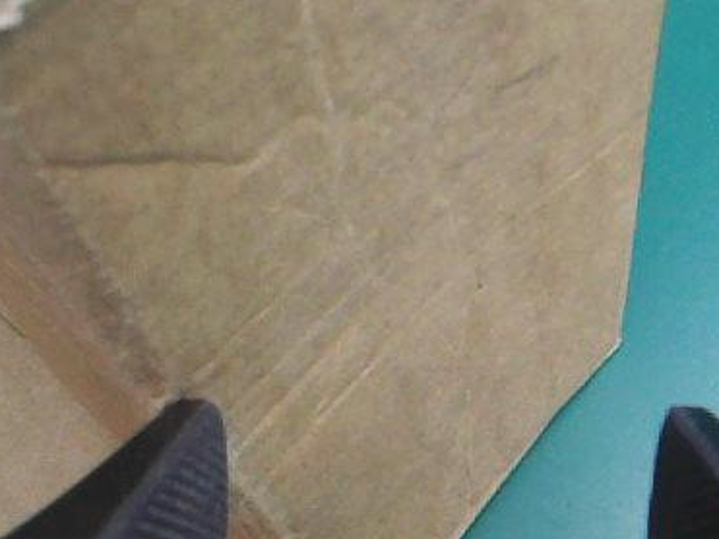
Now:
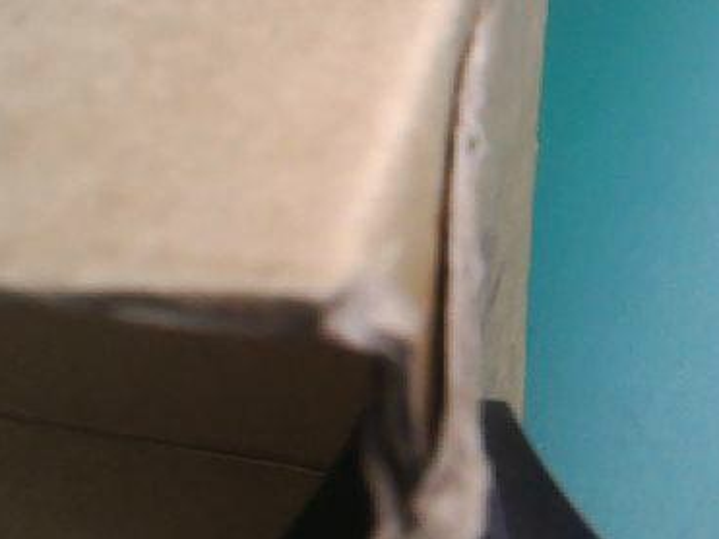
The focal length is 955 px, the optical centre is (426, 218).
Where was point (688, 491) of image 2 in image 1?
out of view
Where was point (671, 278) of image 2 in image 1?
out of view
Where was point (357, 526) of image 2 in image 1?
on the gripper
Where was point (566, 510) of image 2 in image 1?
on the gripper
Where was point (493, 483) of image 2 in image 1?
on the gripper
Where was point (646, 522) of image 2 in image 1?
out of view
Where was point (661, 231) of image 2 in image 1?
out of view
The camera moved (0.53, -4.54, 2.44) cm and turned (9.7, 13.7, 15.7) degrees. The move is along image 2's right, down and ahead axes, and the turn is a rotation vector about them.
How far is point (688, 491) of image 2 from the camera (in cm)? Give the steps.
In image 1: out of view, so can't triangulate
Depth ≈ 24.5 cm
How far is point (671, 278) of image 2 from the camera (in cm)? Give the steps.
In image 1: out of view, so can't triangulate
Depth ≈ 28.3 cm
